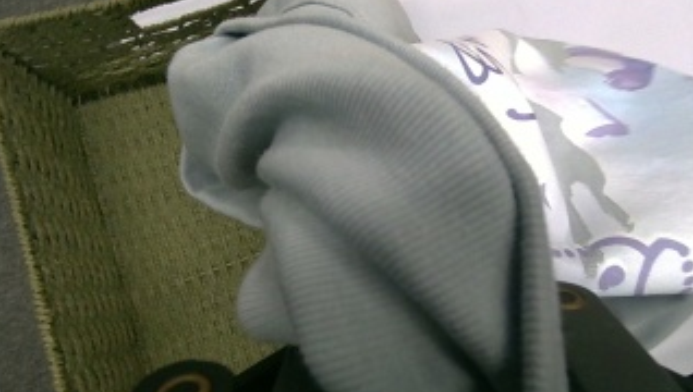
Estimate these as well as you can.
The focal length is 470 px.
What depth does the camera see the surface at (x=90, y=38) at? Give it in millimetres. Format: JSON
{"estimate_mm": 359}

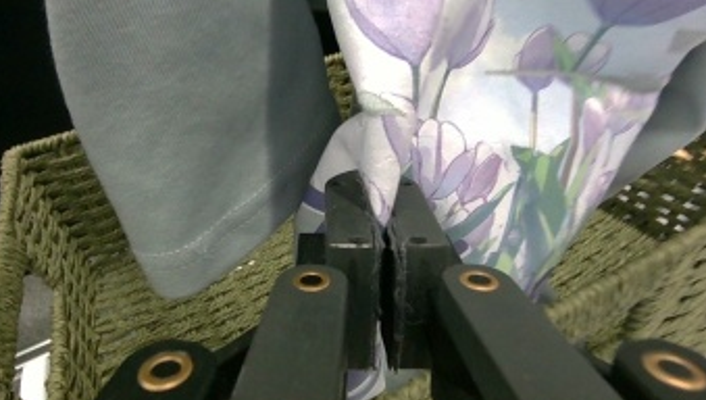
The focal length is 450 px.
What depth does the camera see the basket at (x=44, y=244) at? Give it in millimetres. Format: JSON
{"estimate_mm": 249}

